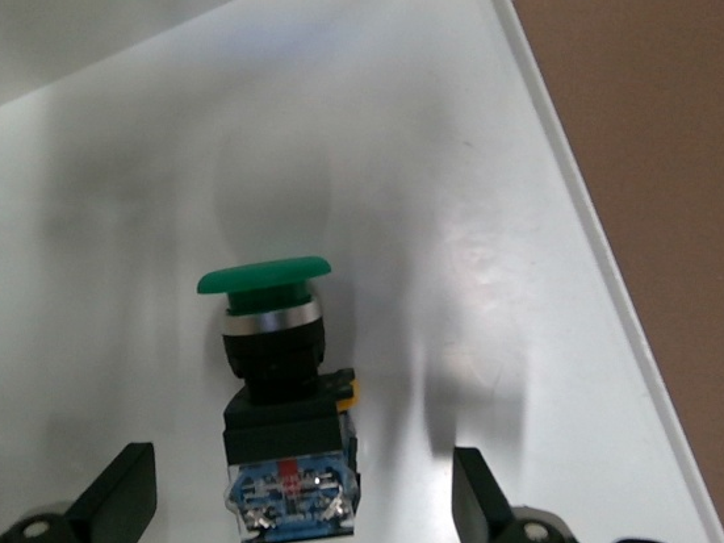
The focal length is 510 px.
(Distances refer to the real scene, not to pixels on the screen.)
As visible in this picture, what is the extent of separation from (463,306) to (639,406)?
0.208ft

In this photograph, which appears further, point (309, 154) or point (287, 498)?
point (309, 154)

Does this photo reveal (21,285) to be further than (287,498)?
Yes

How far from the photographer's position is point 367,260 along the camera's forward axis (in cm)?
16.3

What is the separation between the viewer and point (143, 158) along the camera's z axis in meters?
0.163

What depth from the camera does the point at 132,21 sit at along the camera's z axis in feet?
0.490

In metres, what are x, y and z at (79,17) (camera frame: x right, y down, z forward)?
(-0.079, -0.071, 0.138)

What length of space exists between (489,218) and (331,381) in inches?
2.77

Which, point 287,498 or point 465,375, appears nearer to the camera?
point 287,498

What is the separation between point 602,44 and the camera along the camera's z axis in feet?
0.567

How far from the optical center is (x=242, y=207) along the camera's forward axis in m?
0.163

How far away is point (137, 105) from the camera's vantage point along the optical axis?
0.532 ft

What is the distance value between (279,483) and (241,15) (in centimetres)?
14.3

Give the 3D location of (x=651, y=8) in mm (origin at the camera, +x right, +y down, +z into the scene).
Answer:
(97, -88, 173)

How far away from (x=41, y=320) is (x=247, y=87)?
0.103 metres

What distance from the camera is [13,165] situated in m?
0.162

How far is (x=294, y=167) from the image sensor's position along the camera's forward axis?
0.162 metres

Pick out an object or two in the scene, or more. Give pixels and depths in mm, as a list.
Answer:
- button (277,391): 140 mm
